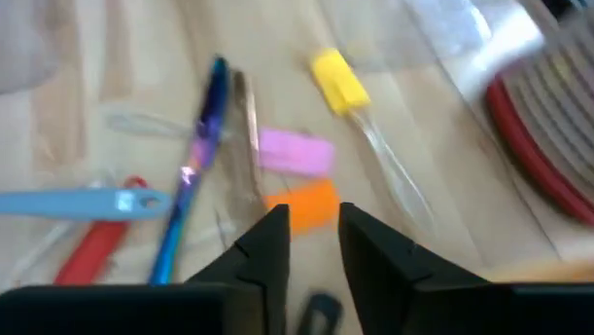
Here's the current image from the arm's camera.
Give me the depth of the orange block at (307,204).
Roughly 24.7 centimetres
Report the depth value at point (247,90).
Roughly 27.9 centimetres
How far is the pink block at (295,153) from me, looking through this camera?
Roughly 25.7 centimetres
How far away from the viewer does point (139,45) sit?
Roughly 29.3 centimetres
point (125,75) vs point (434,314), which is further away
Point (125,75)
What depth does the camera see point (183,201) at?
Roughly 23.7 centimetres
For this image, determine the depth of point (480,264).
Roughly 24.4 centimetres
